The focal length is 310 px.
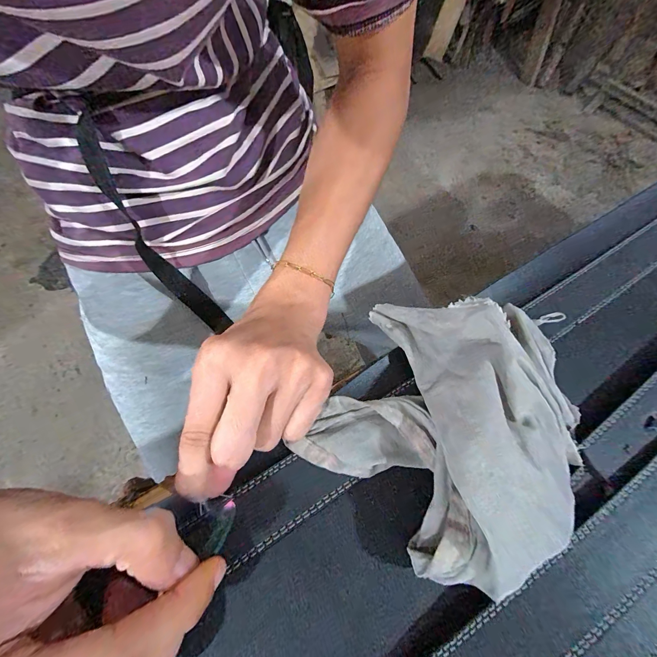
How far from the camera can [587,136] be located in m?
1.77

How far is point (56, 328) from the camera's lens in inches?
42.52

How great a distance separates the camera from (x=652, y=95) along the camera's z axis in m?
1.81

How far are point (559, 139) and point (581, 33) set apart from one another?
2.182ft

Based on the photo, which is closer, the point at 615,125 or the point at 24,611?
the point at 24,611

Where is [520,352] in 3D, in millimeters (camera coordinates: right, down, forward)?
(98, 12, 161)

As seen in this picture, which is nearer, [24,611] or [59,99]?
[24,611]

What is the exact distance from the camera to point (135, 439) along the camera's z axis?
378mm

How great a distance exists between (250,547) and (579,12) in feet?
9.42

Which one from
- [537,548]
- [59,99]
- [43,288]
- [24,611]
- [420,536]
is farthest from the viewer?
[43,288]

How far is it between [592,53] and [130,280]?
9.170 feet

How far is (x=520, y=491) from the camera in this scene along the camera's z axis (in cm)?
13.6

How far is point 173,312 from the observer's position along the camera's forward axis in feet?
1.14

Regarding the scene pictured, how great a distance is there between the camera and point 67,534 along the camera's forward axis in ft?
0.39

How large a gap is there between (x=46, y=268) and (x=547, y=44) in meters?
2.92

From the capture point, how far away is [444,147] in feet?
5.40

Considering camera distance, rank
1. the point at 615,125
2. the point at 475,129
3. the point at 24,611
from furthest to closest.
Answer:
the point at 615,125
the point at 475,129
the point at 24,611

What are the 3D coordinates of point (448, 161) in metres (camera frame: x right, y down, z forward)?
(0.612, -0.850, 1.603)

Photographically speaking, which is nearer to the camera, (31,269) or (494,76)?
(31,269)

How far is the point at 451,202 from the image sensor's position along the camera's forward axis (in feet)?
4.85

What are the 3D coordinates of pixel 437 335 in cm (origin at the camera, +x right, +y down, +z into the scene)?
(7.0, 0.4, 20.2)

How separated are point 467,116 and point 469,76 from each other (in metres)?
0.35

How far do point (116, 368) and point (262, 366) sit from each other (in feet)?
0.93
